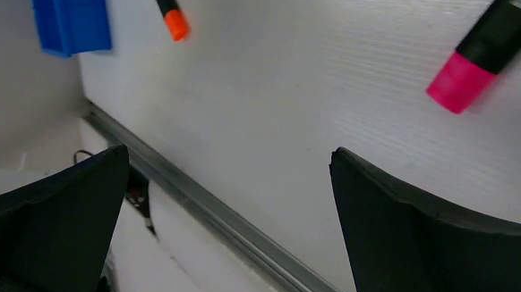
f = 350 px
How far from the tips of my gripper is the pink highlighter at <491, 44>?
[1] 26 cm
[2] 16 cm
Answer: [2] 16 cm
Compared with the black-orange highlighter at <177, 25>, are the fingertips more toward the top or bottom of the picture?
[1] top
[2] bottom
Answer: [2] bottom
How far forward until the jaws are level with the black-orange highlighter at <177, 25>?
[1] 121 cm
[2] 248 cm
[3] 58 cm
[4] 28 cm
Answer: [4] 28 cm
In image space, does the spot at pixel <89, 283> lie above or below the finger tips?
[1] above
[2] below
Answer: [2] below
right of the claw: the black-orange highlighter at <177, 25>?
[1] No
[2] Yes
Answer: [1] No
